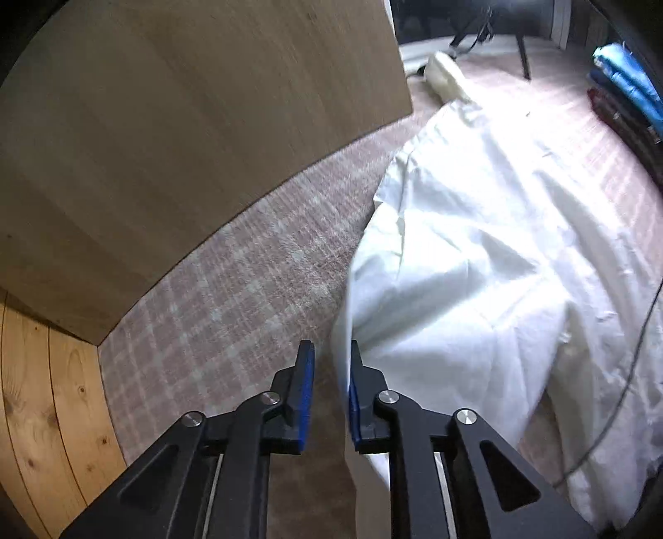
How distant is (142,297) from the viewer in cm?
25.2

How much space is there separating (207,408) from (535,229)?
0.333m

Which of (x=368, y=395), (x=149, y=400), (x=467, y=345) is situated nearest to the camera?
(x=368, y=395)

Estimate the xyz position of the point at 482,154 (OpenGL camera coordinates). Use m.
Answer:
(0.159, 0.128, -0.206)

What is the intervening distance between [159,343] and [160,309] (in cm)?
3.8

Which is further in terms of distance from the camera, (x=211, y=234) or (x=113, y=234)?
(x=211, y=234)

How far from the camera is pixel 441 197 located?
7.63 inches

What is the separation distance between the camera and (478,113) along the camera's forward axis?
0.223 meters

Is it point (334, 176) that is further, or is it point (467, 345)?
point (334, 176)

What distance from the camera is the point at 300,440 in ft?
0.205

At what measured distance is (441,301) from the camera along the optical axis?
0.163m

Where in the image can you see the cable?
(627, 384)

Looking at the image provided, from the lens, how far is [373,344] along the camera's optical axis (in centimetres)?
16.1

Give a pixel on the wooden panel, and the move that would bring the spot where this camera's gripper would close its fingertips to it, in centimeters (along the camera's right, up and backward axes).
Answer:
[174, 137], offset (-12.4, 14.9, -2.5)

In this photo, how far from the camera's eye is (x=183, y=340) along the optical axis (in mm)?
218

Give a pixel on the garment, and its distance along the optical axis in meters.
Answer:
[488,257], 0.169 meters

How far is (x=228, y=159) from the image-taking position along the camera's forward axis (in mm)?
197

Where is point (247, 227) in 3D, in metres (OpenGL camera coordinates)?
(-0.080, 0.050, -0.240)

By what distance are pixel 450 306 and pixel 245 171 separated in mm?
207

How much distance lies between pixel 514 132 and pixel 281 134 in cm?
26.9
